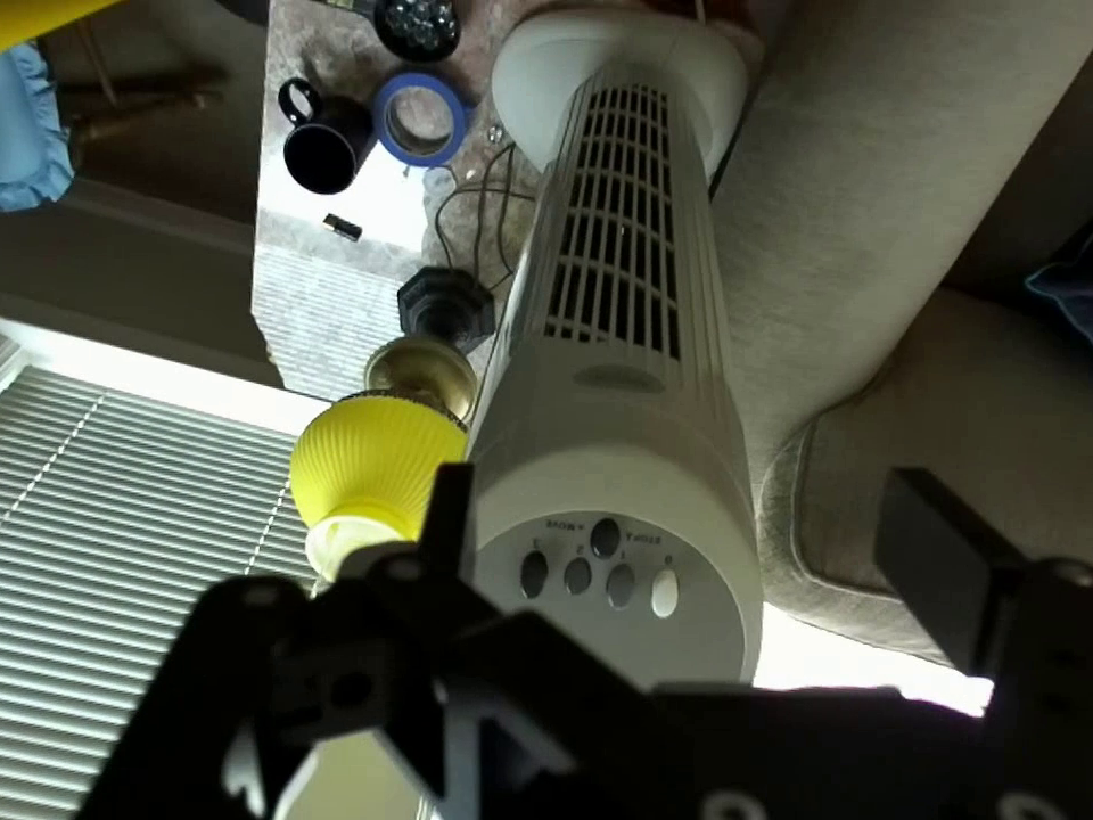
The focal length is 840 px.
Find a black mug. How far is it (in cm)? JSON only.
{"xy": [333, 138], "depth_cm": 94.6}
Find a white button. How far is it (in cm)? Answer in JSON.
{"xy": [666, 582], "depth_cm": 33.5}
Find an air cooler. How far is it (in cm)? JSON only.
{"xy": [606, 448], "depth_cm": 32.6}
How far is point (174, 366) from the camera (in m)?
1.296
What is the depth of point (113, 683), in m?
0.972
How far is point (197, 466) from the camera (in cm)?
123.4
